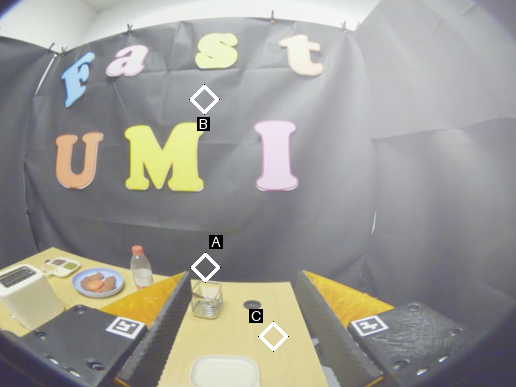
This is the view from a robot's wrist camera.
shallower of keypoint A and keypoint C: Keypoint C
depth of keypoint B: 0.80 m
